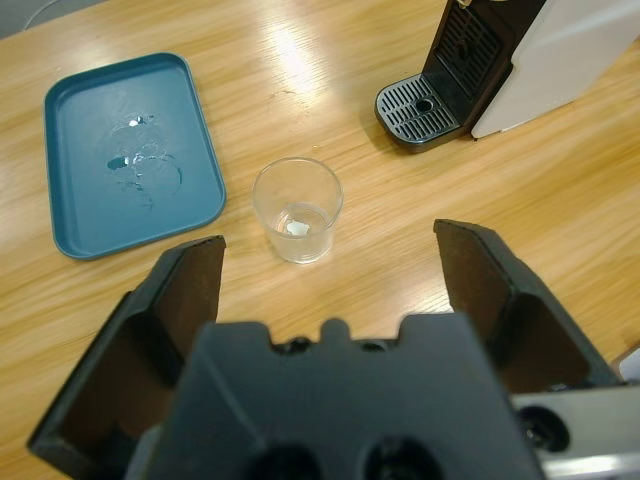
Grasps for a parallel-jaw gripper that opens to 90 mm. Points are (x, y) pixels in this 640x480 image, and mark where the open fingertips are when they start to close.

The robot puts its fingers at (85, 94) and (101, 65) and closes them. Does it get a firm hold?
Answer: No

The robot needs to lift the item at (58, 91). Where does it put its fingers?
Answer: [[42, 173], [67, 166]]

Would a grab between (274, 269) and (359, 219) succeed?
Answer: No

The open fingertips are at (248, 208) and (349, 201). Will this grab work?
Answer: Yes

